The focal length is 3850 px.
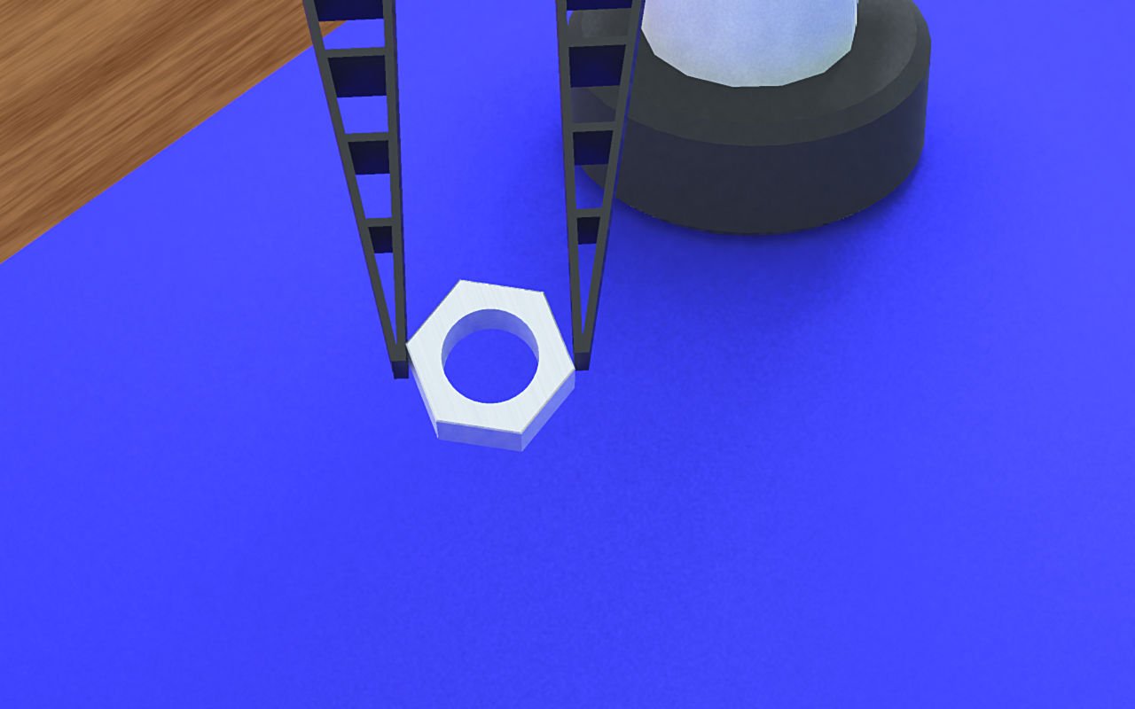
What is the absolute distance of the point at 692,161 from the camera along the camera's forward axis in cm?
96.0

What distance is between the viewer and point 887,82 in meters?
0.968

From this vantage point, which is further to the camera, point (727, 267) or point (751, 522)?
point (727, 267)

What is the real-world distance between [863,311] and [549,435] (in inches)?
3.58

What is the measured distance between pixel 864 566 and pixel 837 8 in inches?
6.27

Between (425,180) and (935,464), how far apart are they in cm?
16.7

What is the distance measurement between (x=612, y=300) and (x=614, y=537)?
0.088m

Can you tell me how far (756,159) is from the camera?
957 mm

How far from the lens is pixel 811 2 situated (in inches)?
37.63

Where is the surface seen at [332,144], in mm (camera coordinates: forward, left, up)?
(1007, 62, 55)

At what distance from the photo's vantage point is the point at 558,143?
1.008 metres

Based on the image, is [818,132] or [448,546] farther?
[818,132]

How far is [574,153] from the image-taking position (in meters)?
0.684

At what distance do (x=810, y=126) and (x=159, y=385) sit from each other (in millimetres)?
173

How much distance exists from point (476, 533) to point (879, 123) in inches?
6.28

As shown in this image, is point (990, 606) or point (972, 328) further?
point (972, 328)

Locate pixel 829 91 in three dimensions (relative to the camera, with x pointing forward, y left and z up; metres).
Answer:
(0.965, -0.066, 0.066)

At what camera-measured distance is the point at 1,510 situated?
2.934 ft

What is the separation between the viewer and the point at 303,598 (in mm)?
871

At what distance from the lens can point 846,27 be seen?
3.191ft

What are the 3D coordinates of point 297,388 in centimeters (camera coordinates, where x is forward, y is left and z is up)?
(92.9, 6.5, -0.8)
